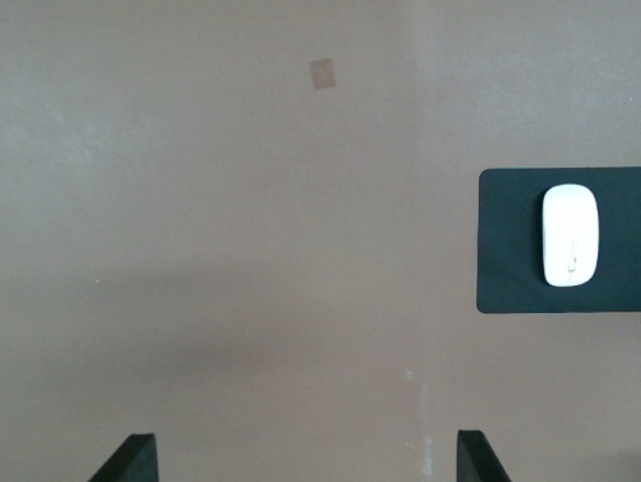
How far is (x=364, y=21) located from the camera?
21.05 inches

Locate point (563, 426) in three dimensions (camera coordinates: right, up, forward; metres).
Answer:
(0.286, -0.219, 0.580)

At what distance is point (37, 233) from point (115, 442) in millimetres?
266

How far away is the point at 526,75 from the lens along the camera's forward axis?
53.0 centimetres

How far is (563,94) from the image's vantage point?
0.53 m

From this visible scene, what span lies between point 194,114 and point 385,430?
423 millimetres

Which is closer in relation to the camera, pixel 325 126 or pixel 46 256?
pixel 325 126

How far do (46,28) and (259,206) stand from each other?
0.30 meters

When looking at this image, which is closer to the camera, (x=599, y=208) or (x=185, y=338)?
(x=599, y=208)

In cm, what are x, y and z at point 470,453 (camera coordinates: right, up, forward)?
(4.0, -5.7, 13.3)

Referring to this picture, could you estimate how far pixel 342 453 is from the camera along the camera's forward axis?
0.60 meters

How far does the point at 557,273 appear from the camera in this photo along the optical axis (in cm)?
54.1

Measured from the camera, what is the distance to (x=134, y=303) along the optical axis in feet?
1.95

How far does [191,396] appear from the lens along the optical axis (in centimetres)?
60.6

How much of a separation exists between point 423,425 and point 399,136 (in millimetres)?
335

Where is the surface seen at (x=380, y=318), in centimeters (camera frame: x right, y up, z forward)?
(6.8, -8.9, 57.7)

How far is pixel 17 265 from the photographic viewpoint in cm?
59.9

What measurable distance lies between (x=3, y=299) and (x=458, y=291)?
1.740ft

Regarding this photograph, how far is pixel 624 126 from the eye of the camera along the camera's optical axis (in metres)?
0.53

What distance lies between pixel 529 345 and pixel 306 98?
0.37m

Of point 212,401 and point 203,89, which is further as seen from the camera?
point 212,401
